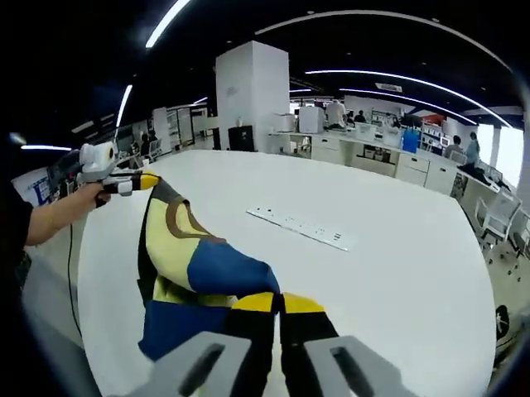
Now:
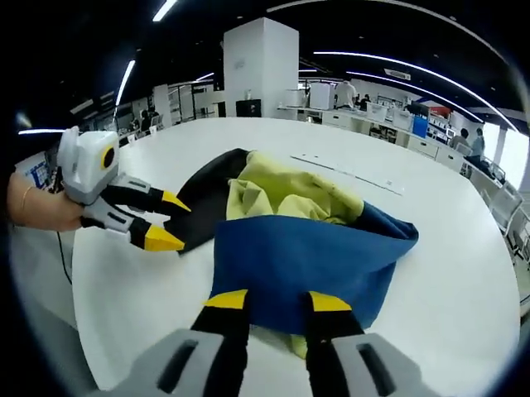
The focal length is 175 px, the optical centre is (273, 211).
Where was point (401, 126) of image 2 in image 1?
[391, 144]
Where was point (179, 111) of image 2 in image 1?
[178, 134]
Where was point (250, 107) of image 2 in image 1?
[241, 135]
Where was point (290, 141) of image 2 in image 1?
[256, 188]
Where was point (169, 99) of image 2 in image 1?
[168, 122]
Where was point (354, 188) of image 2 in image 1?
[292, 249]
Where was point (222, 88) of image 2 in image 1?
[215, 115]
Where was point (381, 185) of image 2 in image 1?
[327, 241]
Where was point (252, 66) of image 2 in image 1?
[243, 92]
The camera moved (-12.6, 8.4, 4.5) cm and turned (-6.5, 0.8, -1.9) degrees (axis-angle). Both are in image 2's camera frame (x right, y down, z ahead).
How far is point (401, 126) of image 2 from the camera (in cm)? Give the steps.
Same point in image 1: (391, 144)
Lens distortion: too large to triangulate
Estimated depth ≈ 153.5 cm
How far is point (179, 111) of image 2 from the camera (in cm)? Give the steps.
Same point in image 1: (178, 134)
Lens distortion: too large to triangulate
Estimated depth ≈ 481.5 cm
